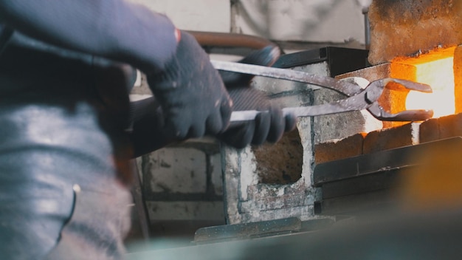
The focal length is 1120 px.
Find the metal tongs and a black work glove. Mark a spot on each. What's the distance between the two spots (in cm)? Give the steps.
Metal tongs: at (336, 85), depth ≈ 216.0 cm
Black work glove: at (191, 93), depth ≈ 165.4 cm
Difference across the image ≈ 26.4 cm
Depth difference = 216.0 - 165.4 = 50.6 cm
Distance = √(difference across the image² + depth difference²) = √(26.4² + 50.6²) = 57.1 cm
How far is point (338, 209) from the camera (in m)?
2.691
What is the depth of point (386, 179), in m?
2.501
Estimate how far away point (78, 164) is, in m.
1.637
